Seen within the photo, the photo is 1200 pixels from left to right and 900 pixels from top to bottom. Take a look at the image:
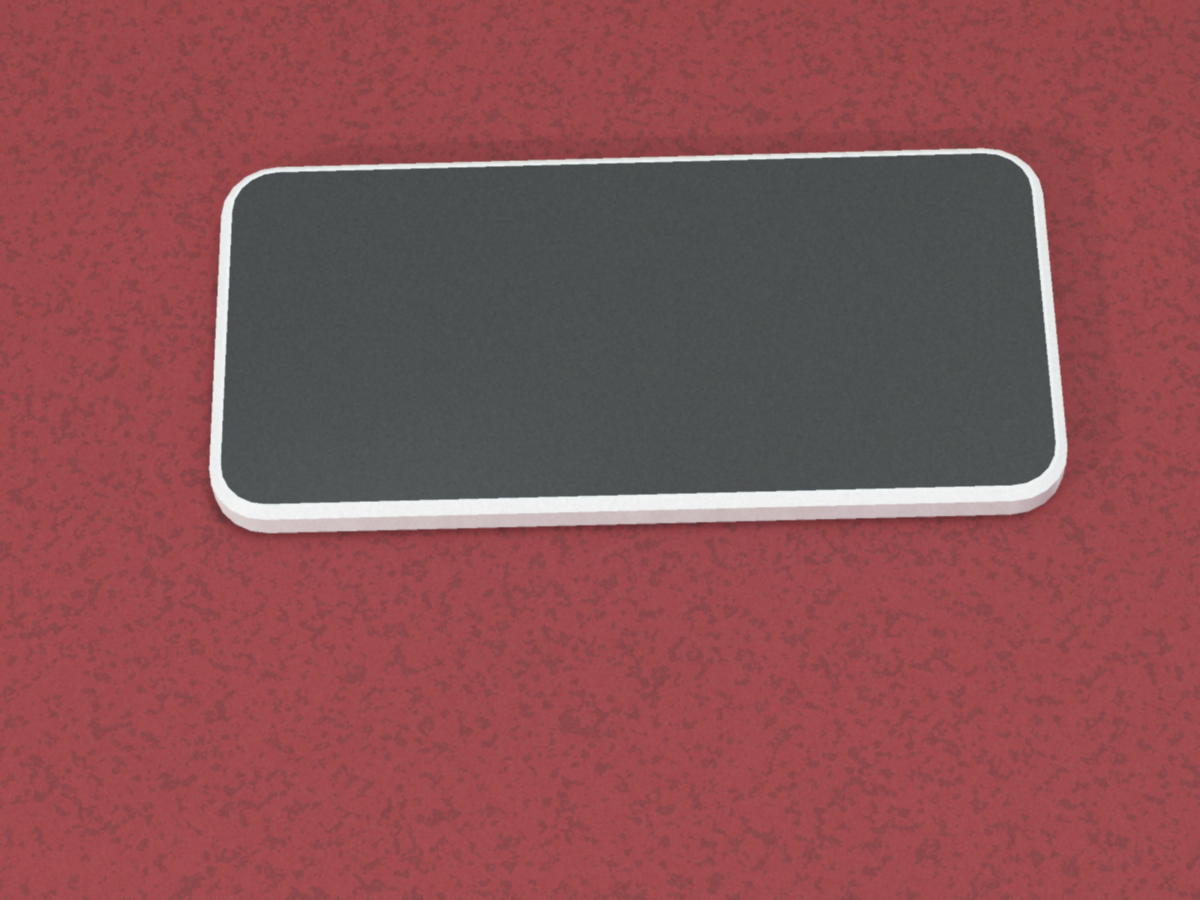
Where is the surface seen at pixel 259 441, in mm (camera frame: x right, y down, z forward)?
(-57, -1, 520)

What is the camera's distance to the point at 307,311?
0.532 metres

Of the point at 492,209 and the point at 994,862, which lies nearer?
the point at 994,862

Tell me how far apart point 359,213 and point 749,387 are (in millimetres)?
75

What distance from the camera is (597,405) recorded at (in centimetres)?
52.2

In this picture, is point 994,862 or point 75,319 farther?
point 75,319

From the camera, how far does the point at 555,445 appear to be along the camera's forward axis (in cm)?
51.9

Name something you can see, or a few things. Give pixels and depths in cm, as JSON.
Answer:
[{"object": "phone", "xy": [635, 342], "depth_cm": 52.7}]

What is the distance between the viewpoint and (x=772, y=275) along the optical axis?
53.3 centimetres

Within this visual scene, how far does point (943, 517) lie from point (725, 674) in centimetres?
4.6

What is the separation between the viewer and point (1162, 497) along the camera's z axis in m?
0.521

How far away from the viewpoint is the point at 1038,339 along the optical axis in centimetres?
52.6

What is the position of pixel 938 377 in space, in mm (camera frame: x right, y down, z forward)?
(56, -12, 523)

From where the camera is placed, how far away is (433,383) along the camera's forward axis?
525 millimetres

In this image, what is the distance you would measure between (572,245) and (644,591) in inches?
2.49

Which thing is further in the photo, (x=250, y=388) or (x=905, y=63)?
(x=905, y=63)

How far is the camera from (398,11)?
570mm

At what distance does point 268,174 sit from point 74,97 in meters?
0.044
